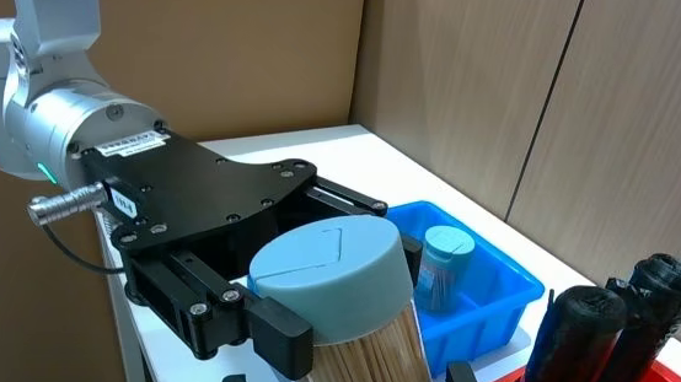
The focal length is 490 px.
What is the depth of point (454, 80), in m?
0.70
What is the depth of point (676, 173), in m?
0.48
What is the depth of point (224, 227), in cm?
16.9
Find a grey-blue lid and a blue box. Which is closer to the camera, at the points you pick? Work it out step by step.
Grey-blue lid: pixel (339, 270), depth: about 13.8 cm
Blue box: pixel (483, 316), depth: about 40.3 cm
Comparison: 13.8 < 40.3
Closer to the camera: grey-blue lid
